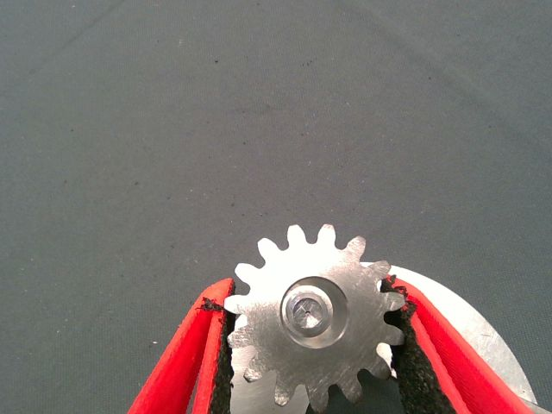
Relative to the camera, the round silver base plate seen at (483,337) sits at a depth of fourteen centimetres.
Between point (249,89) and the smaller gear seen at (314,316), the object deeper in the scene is point (249,89).
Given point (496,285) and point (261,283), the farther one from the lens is point (496,285).
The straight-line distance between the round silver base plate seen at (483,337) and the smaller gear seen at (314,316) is eleven centimetres.
